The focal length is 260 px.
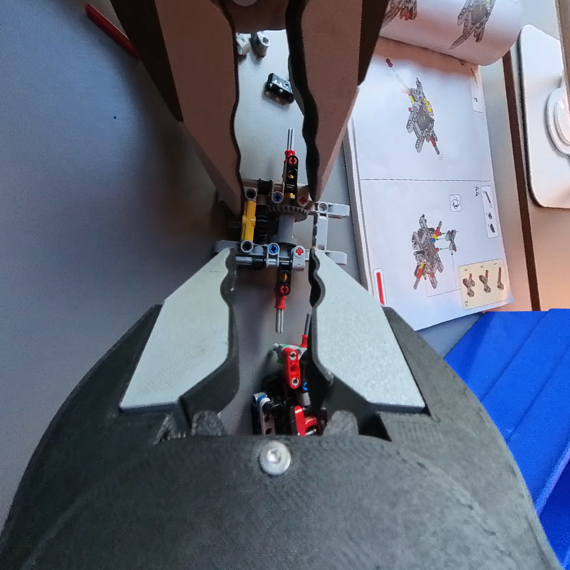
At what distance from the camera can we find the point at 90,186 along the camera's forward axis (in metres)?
0.14

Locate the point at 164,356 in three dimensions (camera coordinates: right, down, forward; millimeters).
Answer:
(-34, 20, 74)

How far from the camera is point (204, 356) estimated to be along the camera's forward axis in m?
0.07

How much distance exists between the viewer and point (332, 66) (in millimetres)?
110

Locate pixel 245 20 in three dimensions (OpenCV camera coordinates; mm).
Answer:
(-20, -129, 124)

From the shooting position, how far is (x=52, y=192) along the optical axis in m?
0.13

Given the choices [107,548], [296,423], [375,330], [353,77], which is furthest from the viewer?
[296,423]

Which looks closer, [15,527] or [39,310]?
[15,527]

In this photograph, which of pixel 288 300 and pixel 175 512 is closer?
pixel 175 512

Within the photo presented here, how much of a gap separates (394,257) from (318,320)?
6.58 inches

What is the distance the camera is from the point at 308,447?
2.07 inches

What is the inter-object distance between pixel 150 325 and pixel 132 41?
0.10 meters

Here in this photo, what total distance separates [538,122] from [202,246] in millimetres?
444

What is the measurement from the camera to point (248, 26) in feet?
0.42

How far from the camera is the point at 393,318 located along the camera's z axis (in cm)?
9.1

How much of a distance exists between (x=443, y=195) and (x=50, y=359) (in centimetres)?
32.4

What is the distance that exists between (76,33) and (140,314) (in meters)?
0.16

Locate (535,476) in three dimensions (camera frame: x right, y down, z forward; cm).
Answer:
(12.8, 9.8, 14.4)

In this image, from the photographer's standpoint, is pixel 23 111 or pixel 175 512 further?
pixel 23 111

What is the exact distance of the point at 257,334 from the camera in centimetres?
18.0

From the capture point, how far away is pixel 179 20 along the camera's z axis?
0.09 metres

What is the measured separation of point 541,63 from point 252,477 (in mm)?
543

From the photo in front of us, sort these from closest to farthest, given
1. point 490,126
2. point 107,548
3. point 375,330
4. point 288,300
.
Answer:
point 107,548 → point 375,330 → point 288,300 → point 490,126
